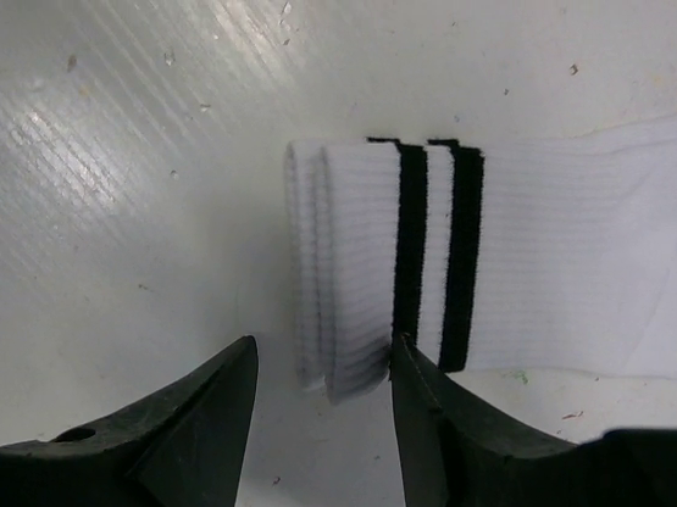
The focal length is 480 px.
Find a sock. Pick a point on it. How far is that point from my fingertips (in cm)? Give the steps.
Where the fingertips would meet: pixel (322, 349), depth ≈ 14.9 cm
Sock: pixel (537, 252), depth ≈ 16.0 cm
Ahead = object depth − fingertip depth = 16.0 − 14.9 = 1.1 cm
Right of the fingertips ≈ 7.2 cm
Down from the fingertips ≈ -3.1 cm
Total distance = √(ahead² + right² + down²) = √(1.1² + 7.2² + (-3.1)²) = 7.9 cm
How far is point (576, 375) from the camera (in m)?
0.178
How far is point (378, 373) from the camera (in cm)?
15.4
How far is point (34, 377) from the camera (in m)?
0.141
